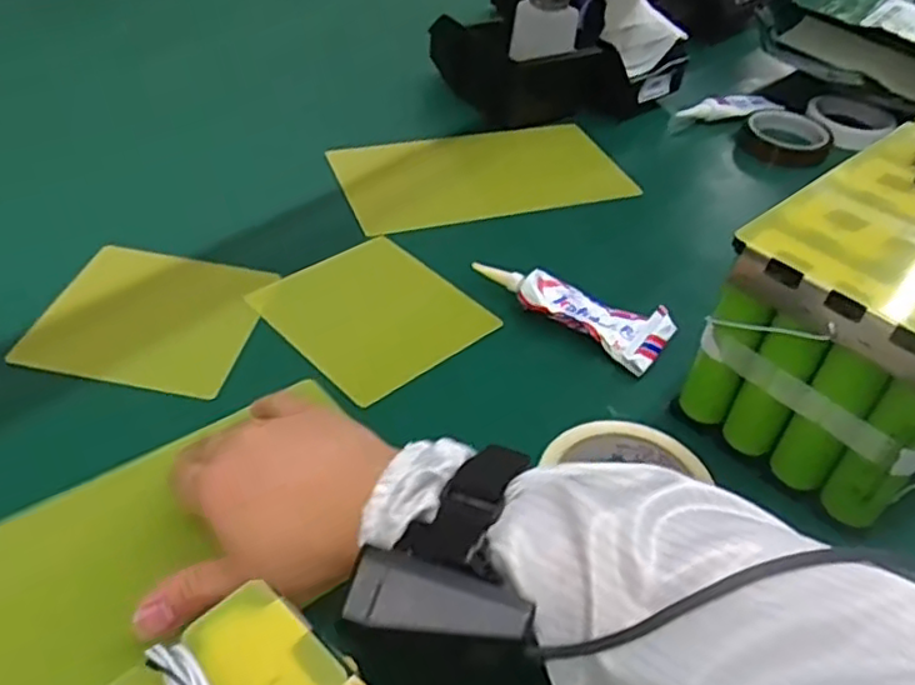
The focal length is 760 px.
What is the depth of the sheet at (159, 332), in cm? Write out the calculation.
Endpoints: (6, 359), (278, 276)
True span ≈ 20.2 cm
Span in the image = sqrt((278 - 6)^2 + (359 - 276)^2) = 284 px
Depth = focal length * true span / span in the image = 760 * 20.2 / 284 = 54.1 cm
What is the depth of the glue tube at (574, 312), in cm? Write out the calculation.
Endpoints: (472, 263), (647, 370)
True span ≈ 15.2 cm
Span in the image = sqrt((647 - 472)^2 + (370 - 263)^2) = 205 px
Depth = focal length * true span / span in the image = 760 * 15.2 / 205 = 56.4 cm
